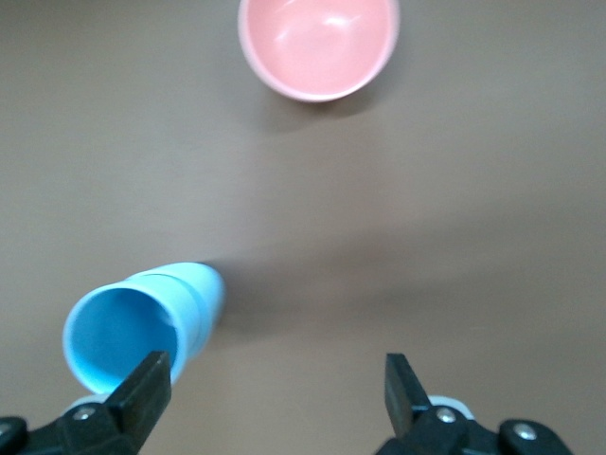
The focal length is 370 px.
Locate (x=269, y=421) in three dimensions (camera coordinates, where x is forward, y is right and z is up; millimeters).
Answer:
(400, -40, -211)

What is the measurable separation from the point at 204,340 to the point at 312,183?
18.8 cm

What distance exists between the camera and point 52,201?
38.4cm

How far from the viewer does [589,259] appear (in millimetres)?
388

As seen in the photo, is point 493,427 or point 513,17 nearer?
point 513,17

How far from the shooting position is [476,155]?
0.382 m

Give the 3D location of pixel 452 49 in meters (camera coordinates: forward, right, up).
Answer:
(0.375, 0.151, 0.185)

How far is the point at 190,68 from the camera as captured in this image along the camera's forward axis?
0.376 m

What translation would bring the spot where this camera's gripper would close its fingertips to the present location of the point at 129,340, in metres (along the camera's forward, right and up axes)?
(0.119, -0.126, -0.027)

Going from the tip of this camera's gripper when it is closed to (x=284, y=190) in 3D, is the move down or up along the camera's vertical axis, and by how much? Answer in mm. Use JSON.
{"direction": "up", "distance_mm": 100}

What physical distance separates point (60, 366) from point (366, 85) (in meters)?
0.445

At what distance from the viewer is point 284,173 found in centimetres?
38.3

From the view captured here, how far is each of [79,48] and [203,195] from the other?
0.647 feet

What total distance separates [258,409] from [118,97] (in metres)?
0.364

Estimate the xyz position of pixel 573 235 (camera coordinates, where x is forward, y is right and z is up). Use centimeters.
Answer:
(38.6, 28.5, -0.7)

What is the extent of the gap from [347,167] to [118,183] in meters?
0.240

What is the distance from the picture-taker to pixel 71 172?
38.2 cm

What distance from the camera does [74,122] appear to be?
37.9 cm

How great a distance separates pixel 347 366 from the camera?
0.396 meters

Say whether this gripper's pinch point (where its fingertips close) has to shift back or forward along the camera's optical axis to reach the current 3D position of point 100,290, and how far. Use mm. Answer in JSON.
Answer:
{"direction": "forward", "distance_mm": 78}

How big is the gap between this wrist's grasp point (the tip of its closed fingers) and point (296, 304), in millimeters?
229

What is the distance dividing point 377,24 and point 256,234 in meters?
0.234

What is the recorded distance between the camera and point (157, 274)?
28.7cm
